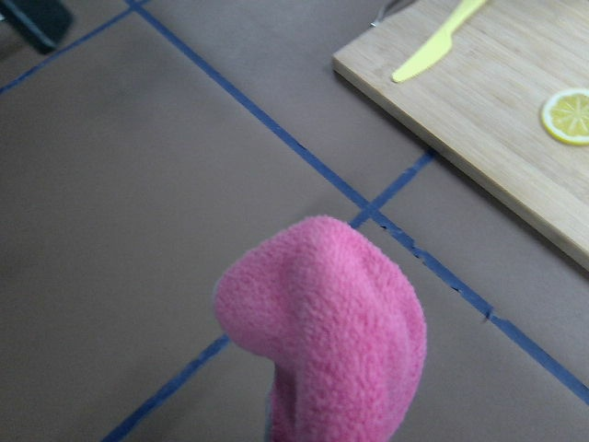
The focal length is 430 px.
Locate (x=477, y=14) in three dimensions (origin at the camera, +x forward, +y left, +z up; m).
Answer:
(0.438, -0.187, 0.212)

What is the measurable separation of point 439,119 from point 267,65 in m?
0.192

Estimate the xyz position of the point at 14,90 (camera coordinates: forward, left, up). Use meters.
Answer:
(0.482, 0.320, 0.146)

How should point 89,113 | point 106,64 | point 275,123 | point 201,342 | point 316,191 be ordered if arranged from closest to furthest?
point 201,342 → point 316,191 → point 275,123 → point 89,113 → point 106,64

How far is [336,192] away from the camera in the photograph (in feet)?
1.261

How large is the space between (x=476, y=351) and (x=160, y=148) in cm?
33.5

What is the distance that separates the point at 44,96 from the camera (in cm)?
47.2

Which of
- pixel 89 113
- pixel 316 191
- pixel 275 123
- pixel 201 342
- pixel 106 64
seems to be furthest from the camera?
pixel 106 64

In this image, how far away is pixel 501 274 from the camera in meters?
0.338

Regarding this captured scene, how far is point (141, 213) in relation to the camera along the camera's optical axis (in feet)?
1.296

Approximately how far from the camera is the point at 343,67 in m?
0.430

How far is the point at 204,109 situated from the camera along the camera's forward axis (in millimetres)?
442

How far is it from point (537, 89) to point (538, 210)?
0.412ft

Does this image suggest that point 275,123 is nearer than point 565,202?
No

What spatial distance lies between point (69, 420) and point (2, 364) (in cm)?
8.0

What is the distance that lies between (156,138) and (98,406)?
249 mm

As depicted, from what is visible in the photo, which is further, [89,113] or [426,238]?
[89,113]

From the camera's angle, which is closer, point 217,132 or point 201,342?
point 201,342

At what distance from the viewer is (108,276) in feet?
1.214

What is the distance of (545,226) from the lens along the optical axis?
1.113 ft

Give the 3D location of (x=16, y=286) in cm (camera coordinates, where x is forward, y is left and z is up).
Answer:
(37.5, 24.7, -5.9)

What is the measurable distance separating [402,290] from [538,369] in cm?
22.5

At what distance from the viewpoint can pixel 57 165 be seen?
0.429 metres
